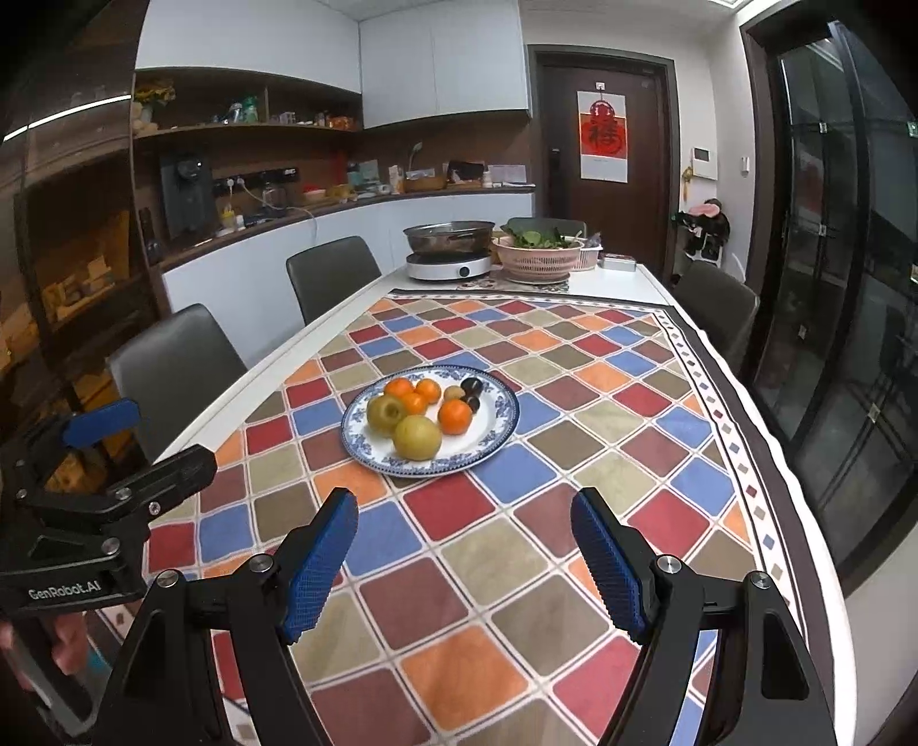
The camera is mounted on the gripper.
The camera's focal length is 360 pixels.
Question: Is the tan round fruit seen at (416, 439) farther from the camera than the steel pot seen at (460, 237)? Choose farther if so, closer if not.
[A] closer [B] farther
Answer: A

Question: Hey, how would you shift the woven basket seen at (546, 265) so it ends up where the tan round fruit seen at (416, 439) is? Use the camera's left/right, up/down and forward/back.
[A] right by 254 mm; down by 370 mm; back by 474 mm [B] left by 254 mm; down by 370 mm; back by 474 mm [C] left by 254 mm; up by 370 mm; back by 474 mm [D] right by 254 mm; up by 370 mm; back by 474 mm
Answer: B

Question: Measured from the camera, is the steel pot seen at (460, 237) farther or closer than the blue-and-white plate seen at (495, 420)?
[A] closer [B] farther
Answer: B

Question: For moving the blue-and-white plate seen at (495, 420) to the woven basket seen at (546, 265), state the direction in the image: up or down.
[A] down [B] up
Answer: B

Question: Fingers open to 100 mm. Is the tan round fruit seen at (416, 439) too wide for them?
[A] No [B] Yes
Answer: A

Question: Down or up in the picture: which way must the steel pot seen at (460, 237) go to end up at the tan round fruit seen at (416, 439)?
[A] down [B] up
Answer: A

